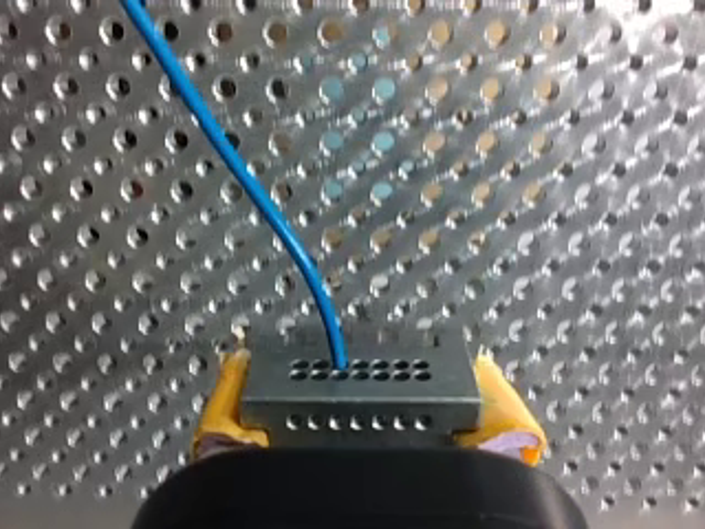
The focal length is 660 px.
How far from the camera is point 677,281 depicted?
0.275 metres

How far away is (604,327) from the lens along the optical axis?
0.284 meters

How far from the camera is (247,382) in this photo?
0.115m

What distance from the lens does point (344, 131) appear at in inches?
10.16

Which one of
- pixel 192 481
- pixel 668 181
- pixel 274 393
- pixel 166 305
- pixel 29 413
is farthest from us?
pixel 29 413

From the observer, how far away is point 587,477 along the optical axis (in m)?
0.311

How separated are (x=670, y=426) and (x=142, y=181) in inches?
10.01

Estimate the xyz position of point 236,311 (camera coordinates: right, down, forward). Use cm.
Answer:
(-5.0, 2.0, 28.6)

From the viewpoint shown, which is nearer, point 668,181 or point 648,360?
point 668,181

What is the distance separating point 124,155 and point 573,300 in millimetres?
193

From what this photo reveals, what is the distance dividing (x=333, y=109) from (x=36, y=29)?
0.371ft

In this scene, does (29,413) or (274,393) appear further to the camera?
(29,413)

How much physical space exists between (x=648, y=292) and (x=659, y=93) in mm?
80

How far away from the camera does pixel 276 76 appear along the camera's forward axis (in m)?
0.251

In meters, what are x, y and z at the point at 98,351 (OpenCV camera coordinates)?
(-0.113, 0.039, 0.294)

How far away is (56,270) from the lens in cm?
28.1

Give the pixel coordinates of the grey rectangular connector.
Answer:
(360,391)

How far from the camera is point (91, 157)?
264mm
